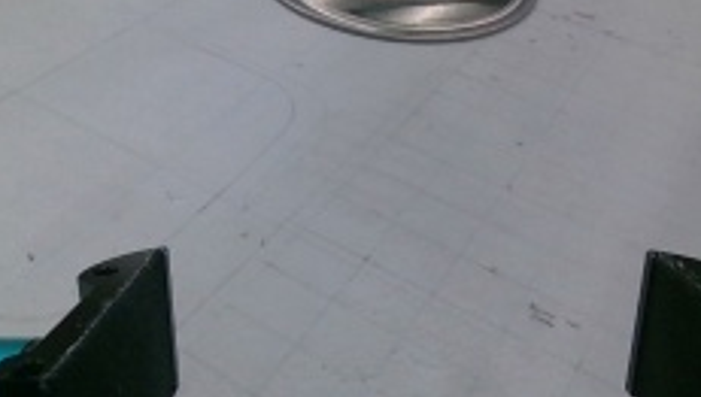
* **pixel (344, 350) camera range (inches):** 7.2
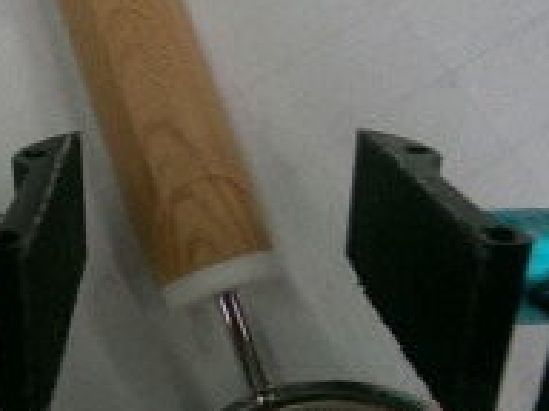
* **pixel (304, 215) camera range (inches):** 4.8
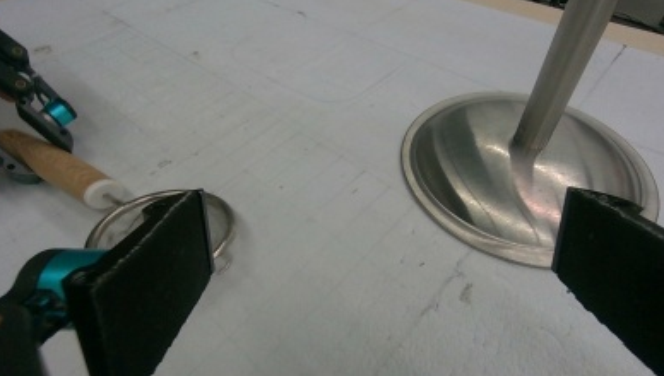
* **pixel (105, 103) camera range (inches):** 11.8
